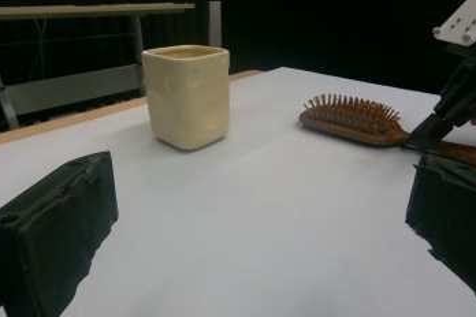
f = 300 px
Input: Suppose I rotate this shot 90° counterclockwise to make it portrait. Will the cup at <186, 81> sit lower or higher in the frame than the hairbrush at <353, 118>?
Output: lower
Input: Which direction, left or right, in the image should the cup at <186, 81> be carried to place it onto the hairbrush at <353, 118>?
Output: right
